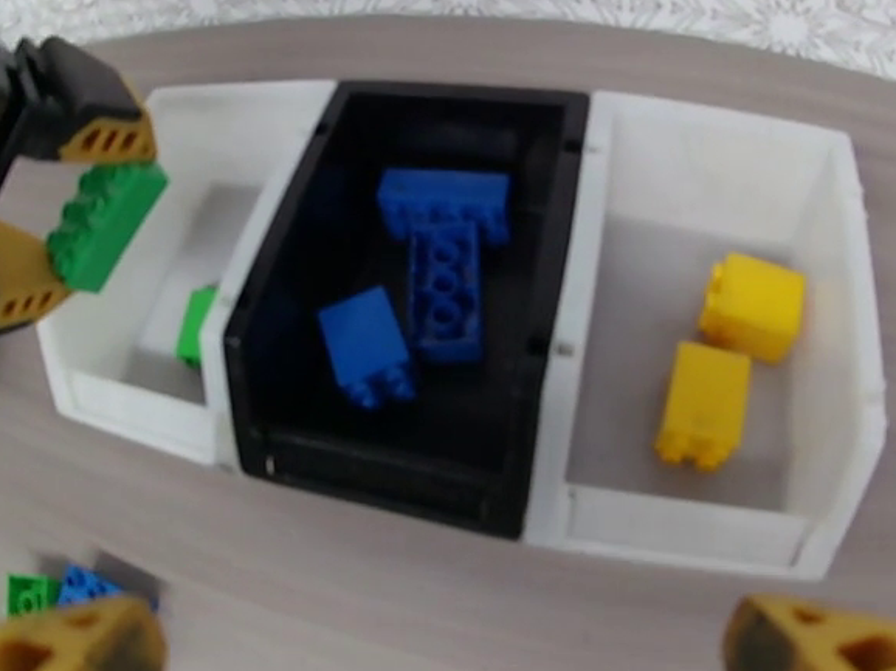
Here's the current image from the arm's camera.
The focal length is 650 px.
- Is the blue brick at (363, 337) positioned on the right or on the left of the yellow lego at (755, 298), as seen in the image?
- left
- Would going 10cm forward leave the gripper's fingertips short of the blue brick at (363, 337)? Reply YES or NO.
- YES
